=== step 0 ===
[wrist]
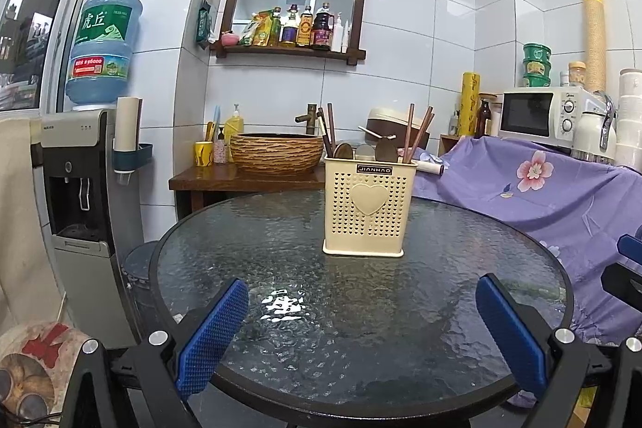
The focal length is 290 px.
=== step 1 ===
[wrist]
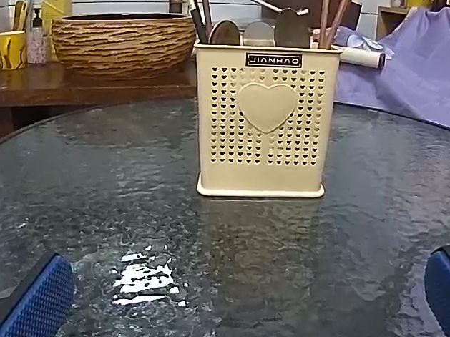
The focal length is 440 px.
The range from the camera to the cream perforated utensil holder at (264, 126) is 43.4cm.
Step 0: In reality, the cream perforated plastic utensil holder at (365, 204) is 13.1cm wide.
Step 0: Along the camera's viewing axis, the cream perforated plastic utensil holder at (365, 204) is 43.9cm out.
